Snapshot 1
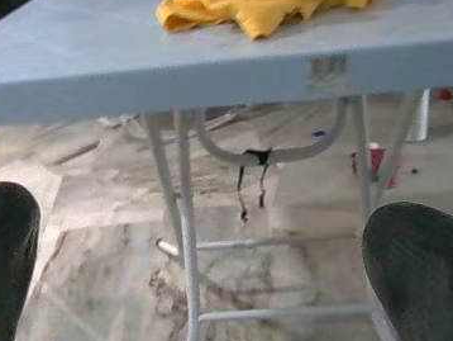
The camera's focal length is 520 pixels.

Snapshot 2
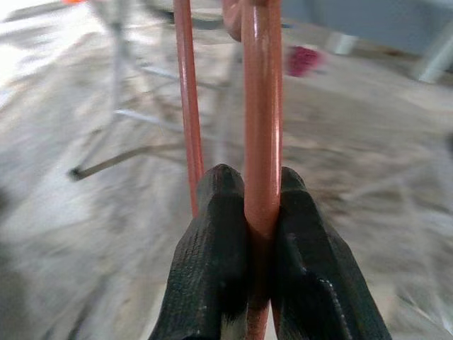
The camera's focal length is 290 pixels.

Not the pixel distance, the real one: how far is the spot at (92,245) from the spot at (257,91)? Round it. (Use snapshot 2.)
Roughly 85 cm in a straight line.
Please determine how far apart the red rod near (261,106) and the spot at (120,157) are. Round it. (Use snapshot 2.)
93 cm
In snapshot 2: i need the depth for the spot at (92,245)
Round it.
79 cm, roughly.
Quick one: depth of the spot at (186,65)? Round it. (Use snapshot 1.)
Estimated at 41 cm.
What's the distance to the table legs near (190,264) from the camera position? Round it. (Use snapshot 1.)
Somewhere near 92 cm.
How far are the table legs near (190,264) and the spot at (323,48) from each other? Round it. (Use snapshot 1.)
Close to 59 cm.
